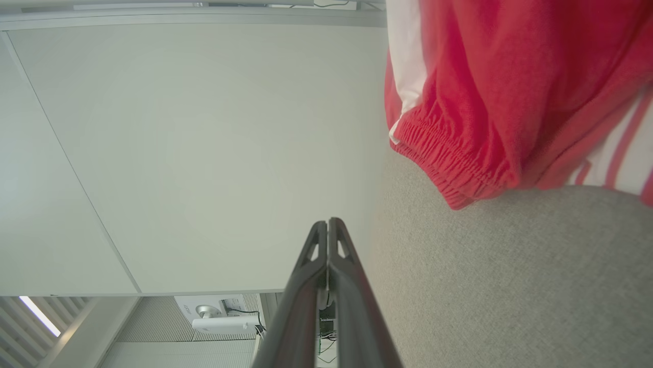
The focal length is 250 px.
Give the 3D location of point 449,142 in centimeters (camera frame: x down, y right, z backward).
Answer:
(-2.2, 7.0, -13.9)

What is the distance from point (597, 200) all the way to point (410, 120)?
0.10m

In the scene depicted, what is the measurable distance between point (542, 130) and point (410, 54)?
10.3 cm

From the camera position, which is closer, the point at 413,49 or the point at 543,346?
the point at 543,346

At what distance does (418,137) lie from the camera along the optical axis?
0.16 m

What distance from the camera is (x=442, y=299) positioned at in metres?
0.23

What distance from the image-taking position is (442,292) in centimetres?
23.4

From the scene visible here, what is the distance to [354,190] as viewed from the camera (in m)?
0.79

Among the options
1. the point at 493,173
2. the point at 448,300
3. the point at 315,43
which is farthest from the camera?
the point at 315,43

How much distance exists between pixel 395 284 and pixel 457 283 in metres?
0.17

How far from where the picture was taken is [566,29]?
0.299 ft

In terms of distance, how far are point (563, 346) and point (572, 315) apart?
0.02 meters

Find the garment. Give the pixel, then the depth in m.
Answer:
(510, 76), 0.104 m

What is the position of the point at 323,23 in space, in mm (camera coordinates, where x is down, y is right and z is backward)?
(-377, -2, -591)

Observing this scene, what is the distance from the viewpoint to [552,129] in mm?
110

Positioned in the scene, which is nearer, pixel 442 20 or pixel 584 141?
pixel 584 141

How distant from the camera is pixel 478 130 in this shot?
12.8 centimetres

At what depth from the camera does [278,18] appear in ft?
1.78
